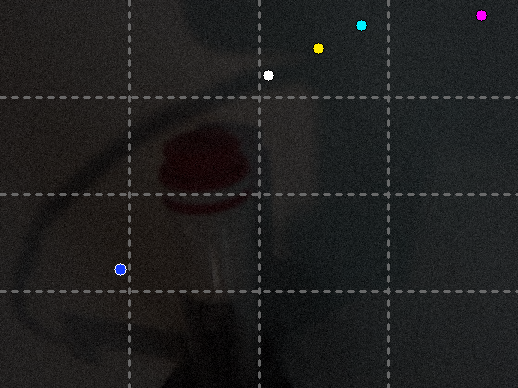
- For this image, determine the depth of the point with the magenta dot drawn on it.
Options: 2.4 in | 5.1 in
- 2.4 in
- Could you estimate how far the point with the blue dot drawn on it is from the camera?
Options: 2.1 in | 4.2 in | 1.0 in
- 4.2 in
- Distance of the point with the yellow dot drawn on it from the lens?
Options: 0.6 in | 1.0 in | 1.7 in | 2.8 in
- 2.8 in
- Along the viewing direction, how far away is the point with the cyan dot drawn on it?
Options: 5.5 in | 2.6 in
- 2.6 in
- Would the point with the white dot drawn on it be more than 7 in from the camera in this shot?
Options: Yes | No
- No
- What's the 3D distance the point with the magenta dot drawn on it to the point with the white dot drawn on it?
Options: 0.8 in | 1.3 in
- 1.3 in
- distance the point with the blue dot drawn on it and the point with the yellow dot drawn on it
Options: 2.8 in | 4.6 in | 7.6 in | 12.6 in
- 2.8 in
